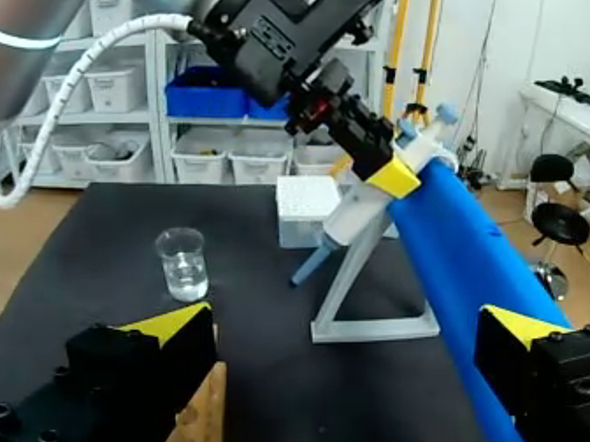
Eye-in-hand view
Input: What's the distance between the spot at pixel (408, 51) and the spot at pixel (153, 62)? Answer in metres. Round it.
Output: The distance is about 1.52 metres.
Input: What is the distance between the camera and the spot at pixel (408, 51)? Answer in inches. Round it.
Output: Close to 81 inches.
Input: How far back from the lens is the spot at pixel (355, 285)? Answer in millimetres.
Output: The camera is 535 millimetres from the spot at pixel (355, 285).
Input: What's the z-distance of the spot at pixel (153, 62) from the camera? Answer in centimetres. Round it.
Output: Around 166 centimetres.
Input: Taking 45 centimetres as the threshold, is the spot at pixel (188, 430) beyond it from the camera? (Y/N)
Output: N.
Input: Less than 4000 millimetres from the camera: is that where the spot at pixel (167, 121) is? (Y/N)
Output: Y.
